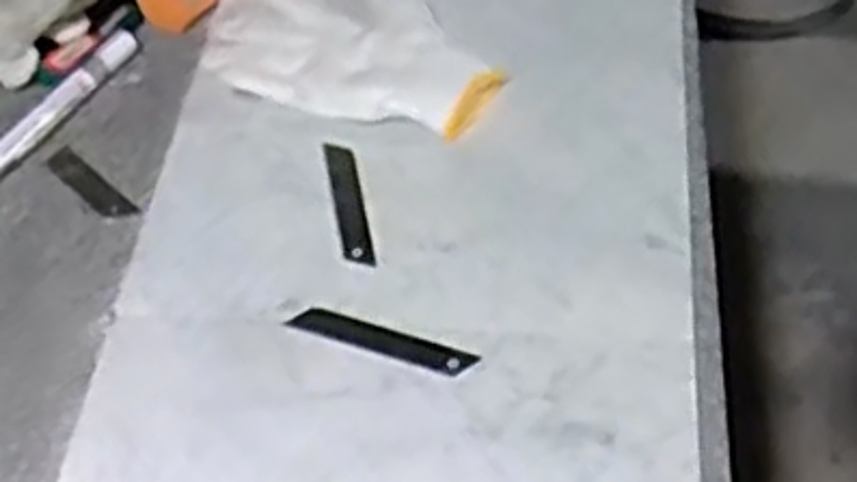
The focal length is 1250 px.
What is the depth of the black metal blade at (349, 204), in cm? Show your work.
Endpoints: (336, 144), (360, 264)
Real size ≈ 7.1 cm
Size in pixels = √((360 − 336)² + (264 − 144)²) = 122 px
Distance from the camera = focal length × real size / size in pixels = 1250 × 7.1 / 122 = 72.7 cm
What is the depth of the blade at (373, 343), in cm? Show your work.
Endpoints: (297, 314), (468, 367)
Real size ≈ 9.3 cm
Size in pixels = √((468 − 297)² + (367 − 314)²) = 179 px
Distance from the camera = focal length × real size / size in pixels = 1250 × 9.3 / 179 = 64.9 cm
